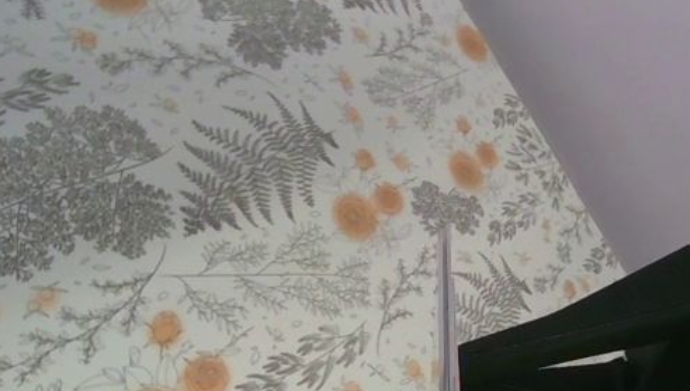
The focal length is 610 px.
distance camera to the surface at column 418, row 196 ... 54.4 cm
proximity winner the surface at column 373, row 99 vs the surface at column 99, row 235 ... the surface at column 99, row 235
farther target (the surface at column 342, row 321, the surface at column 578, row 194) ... the surface at column 578, row 194
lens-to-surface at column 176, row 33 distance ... 49.0 cm
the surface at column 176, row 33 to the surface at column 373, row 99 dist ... 17.2 cm
